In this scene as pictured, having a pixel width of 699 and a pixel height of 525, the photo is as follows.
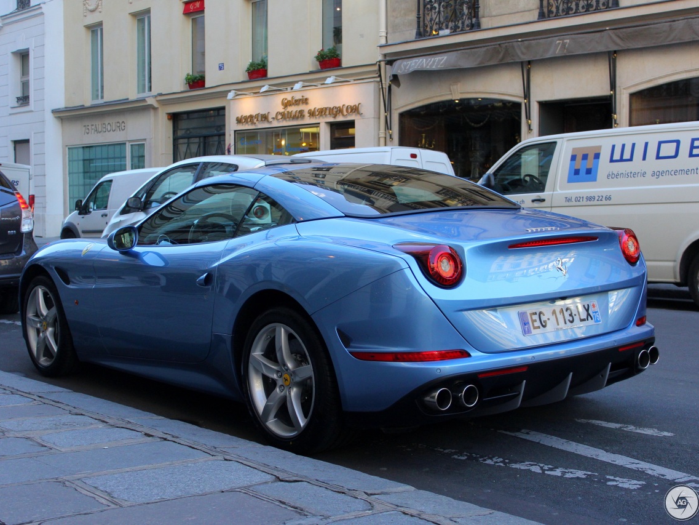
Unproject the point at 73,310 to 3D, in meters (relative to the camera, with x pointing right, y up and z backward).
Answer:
(-1.92, -0.33, -5.90)

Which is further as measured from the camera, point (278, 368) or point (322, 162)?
point (322, 162)

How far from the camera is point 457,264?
146 inches

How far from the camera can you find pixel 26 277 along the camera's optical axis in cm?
653

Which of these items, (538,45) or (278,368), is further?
(538,45)

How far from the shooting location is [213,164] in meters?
10.5

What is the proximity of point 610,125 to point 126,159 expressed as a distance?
16736mm

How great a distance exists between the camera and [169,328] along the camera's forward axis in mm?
4933

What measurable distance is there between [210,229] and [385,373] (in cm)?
170

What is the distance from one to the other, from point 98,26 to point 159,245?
26.6 metres

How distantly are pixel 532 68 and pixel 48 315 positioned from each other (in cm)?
1370

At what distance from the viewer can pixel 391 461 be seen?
4.17 meters

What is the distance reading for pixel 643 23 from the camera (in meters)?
15.8

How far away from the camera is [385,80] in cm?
2021

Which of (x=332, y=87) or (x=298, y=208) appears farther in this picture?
(x=332, y=87)

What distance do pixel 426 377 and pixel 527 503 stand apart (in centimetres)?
66

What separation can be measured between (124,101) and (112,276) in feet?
77.0

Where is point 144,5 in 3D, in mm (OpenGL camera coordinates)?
(-6461, 8112, -26782)

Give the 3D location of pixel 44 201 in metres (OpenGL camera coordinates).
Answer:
(-10.94, 2.18, -30.49)

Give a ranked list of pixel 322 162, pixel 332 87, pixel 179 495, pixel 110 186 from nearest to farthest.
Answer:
pixel 179 495
pixel 322 162
pixel 110 186
pixel 332 87

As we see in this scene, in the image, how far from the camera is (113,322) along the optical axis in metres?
5.48

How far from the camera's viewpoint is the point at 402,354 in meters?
3.67

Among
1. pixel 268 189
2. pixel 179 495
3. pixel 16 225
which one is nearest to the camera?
pixel 179 495
